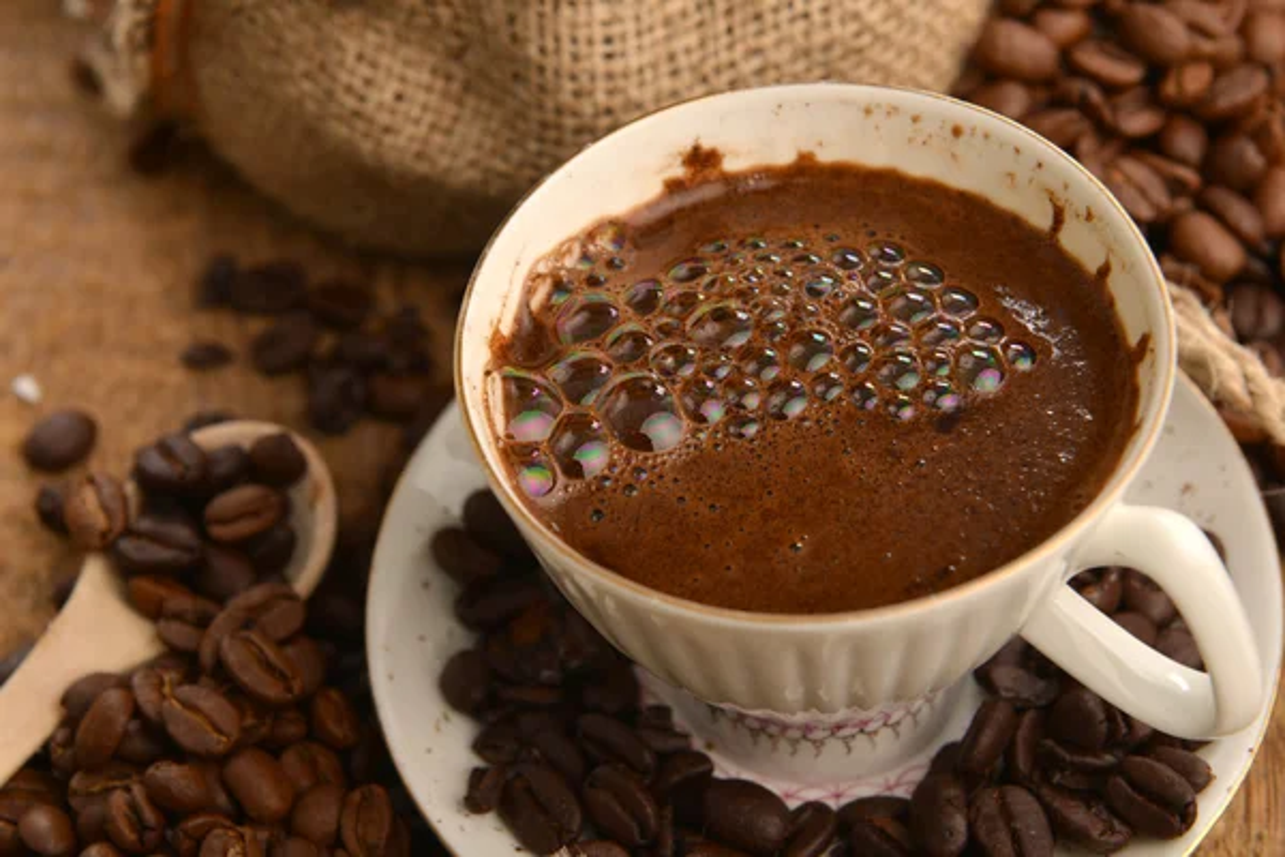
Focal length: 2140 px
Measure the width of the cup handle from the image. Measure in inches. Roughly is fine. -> About 1 inch, judging by the image.
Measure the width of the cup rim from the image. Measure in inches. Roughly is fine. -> About 3 inches, judging by the image.
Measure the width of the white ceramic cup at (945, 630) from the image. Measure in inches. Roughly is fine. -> About 3 inches, judging by the image.
